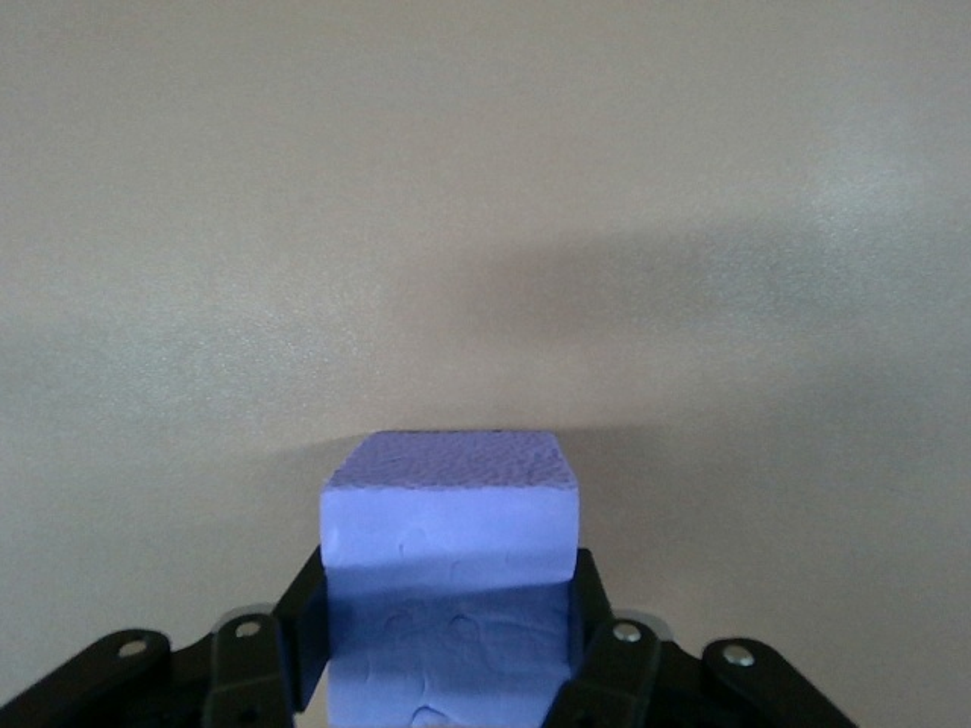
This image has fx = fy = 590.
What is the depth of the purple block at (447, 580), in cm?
13.8
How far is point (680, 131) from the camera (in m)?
0.178
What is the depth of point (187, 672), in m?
0.106
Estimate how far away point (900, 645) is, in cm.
19.3
